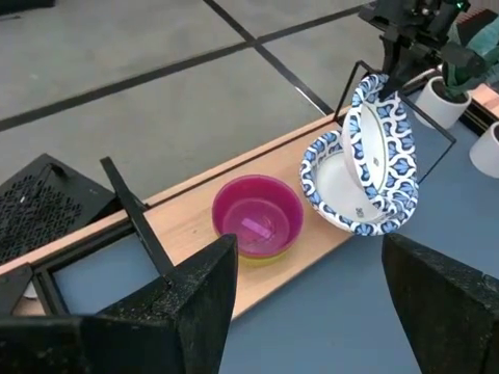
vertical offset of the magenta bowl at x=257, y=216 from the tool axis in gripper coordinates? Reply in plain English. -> You'd move 13.8 cm down.
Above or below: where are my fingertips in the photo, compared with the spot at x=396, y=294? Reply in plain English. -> In the photo, the fingertips are above the spot at x=396, y=294.
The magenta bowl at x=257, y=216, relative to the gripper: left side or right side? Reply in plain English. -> For the magenta bowl at x=257, y=216, it's left.
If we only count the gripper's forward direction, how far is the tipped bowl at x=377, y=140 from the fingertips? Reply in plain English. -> I'd say 41.5 cm.
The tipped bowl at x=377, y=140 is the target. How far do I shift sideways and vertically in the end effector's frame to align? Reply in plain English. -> It's 13.7 cm to the right and 4.9 cm down.
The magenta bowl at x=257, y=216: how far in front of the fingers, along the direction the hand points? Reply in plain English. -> I'd say 33.0 cm.
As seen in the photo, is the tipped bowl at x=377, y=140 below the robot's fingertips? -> No.
